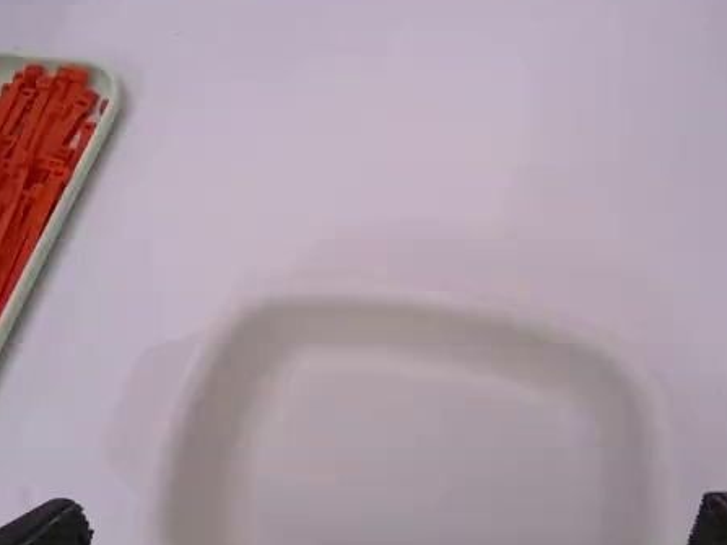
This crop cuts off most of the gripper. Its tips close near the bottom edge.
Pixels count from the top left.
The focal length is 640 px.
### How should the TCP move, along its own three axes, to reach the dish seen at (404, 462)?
right 0.5cm; down 11.0cm; forward 14.6cm

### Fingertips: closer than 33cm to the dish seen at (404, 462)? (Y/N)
Y

